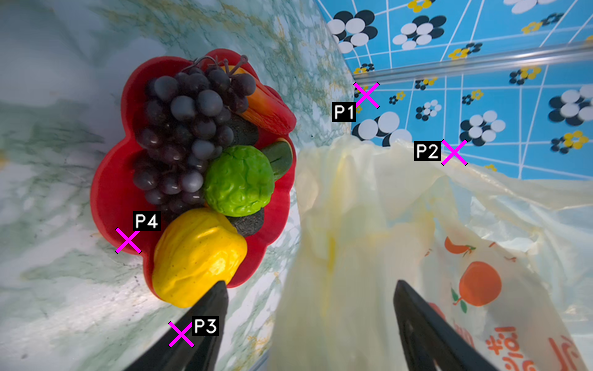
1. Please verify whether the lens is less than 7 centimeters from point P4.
no
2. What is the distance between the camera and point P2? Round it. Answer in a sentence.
The distance from the camera to point P2 is 69 centimeters.
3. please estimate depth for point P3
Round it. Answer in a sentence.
The distance from the camera to point P3 is 6 centimeters.
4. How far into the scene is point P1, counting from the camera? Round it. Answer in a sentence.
Relative to the camera, point P1 sits at a depth of 84 centimeters.
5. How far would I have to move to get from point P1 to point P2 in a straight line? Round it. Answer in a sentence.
distance from point P1 to point P2 is roughly 37 centimeters
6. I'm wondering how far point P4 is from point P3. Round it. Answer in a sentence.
The actual distance between point P3 and point P4 is close to 13 centimeters.
